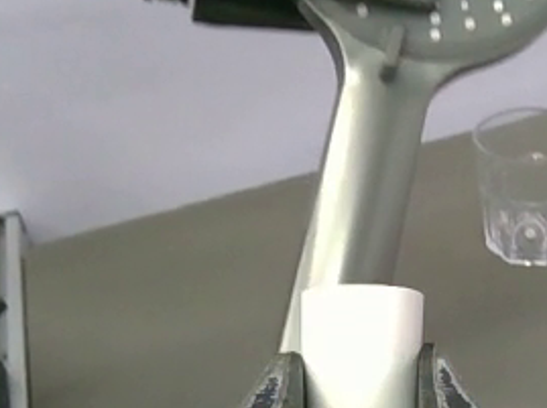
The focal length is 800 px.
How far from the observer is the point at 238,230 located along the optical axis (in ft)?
2.147

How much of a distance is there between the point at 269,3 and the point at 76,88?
44.7 centimetres

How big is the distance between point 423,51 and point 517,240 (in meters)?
0.316

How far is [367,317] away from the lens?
0.132 m

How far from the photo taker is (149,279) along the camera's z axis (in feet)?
2.014

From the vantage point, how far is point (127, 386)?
1.683 feet

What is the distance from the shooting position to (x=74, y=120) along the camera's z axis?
704 millimetres

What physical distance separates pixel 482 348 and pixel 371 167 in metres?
0.272

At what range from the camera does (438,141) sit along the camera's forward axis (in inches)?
28.93

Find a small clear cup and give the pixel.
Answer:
(531, 187)

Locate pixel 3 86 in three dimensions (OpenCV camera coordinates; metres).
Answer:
(-0.212, -0.092, 0.678)

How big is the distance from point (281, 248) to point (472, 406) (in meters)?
0.511

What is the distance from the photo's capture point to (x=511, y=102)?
796 millimetres

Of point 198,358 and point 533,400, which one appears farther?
point 198,358

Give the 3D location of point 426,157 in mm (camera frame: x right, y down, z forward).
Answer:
(138, -42, 714)

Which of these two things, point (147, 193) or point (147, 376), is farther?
point (147, 193)

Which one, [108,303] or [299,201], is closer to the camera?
[108,303]

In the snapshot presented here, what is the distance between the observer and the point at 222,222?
66.8cm
